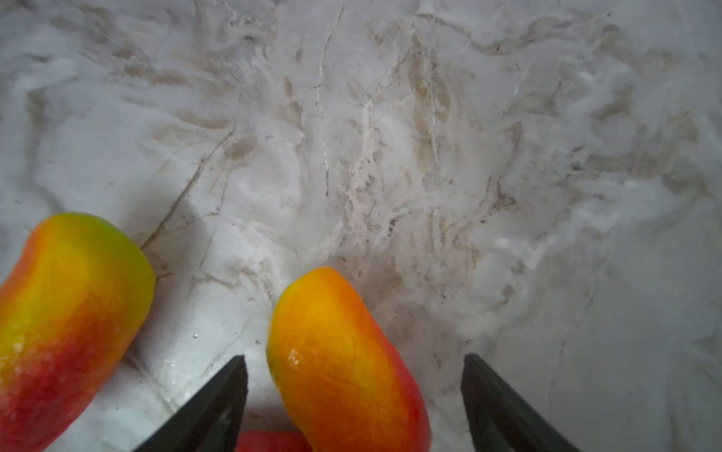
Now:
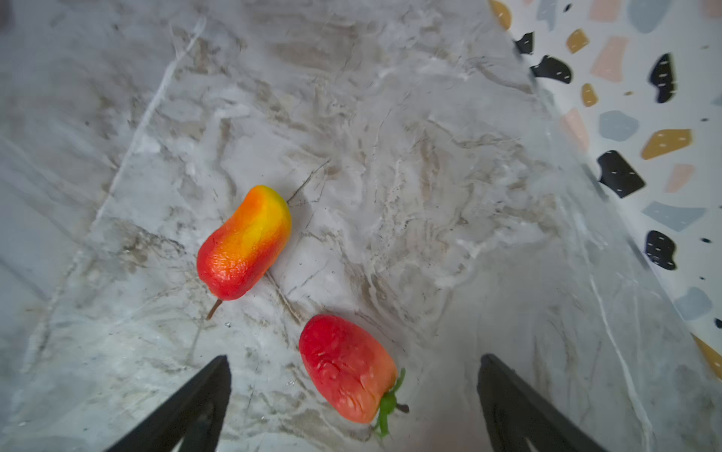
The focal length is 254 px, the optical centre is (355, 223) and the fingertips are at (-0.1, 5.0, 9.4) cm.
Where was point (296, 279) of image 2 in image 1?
[190, 366]
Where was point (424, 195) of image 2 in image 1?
[423, 163]
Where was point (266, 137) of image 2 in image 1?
[112, 111]
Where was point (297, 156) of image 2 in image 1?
[172, 134]
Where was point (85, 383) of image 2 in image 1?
out of view
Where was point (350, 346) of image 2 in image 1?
out of view
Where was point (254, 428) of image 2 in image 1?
out of view
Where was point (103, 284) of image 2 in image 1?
out of view
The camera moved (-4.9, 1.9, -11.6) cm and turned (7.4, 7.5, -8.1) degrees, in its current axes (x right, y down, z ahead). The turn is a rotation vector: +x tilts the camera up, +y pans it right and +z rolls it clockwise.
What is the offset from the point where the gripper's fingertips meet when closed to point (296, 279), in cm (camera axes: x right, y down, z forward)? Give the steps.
Same point in image 1: (190, 366)
Lens distortion: small
With the camera's turn undone = (190, 366) rotated by (-7.4, -7.5, 8.1) degrees = (94, 399)
Parallax in x = 94 - 296 = -202 px
Pixels from centre = 94 - 355 = -261 px
Depth = (focal length × move right - pixels from centre × move ahead) / parallax = (254 × (-4.9) - (-261) × (-11.6)) / (-202) = (-1244.6 - 3027.6) / (-202) = -4272.2 / (-202) = 21.1 cm
Right of the camera ≈ -4.9 cm
Down from the camera ≈ 4.4 cm
Offset = (right, down, depth) - fingertips = (-4.9, 4.4, 21.1) - (-0.1, 5.0, 9.4) = (-4.8, -0.6, 11.7) cm
Between the fingers? no
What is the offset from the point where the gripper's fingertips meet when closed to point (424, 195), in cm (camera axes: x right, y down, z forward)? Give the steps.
Same point in image 1: (423, 163)
Lens distortion: small
With the camera's turn undone = (423, 163) rotated by (-7.4, -7.5, 8.1) degrees = (393, 205)
Parallax in x = 393 - 424 = -31 px
Pixels from centre = 393 - 355 = 38 px
Depth = (focal length × move right - pixels from centre × move ahead) / parallax = (254 × (-4.9) - 38 × (-11.6)) / (-31) = (-1244.6 - (-440.8)) / (-31) = -803.8 / (-31) = 25.9 cm
Right of the camera ≈ 7.0 cm
Down from the camera ≈ -2.6 cm
Offset = (right, down, depth) - fingertips = (7.0, -2.6, 25.9) - (-0.1, 5.0, 9.4) = (7.1, -7.6, 16.5) cm
Between the fingers? no
